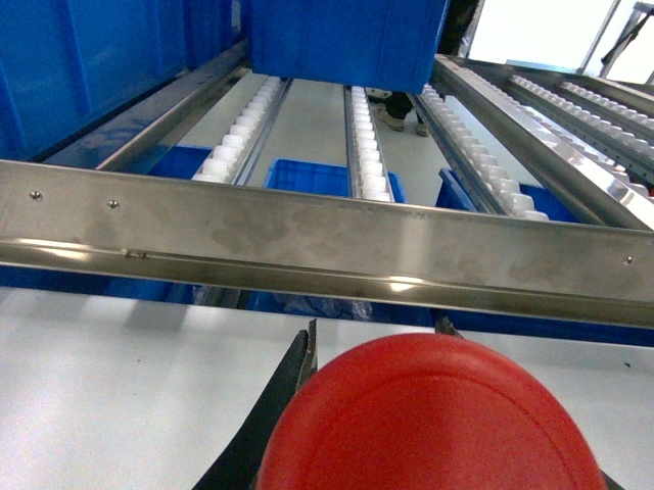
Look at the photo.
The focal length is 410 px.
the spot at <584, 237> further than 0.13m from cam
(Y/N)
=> Y.
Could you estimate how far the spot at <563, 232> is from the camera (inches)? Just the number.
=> 12.3
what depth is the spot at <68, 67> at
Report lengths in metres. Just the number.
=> 0.367
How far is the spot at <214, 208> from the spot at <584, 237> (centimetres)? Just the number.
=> 28.0
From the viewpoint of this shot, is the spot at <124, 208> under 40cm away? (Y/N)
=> Y.
